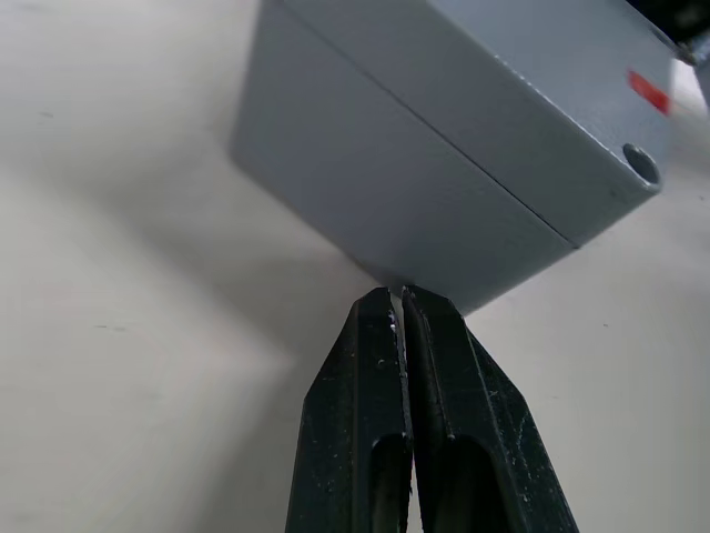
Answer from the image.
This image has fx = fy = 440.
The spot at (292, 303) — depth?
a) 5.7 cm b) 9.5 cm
b) 9.5 cm
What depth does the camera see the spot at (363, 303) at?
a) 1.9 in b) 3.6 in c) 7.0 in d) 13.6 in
b) 3.6 in
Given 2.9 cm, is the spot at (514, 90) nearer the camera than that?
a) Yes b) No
b) No
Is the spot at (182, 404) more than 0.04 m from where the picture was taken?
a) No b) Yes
b) Yes
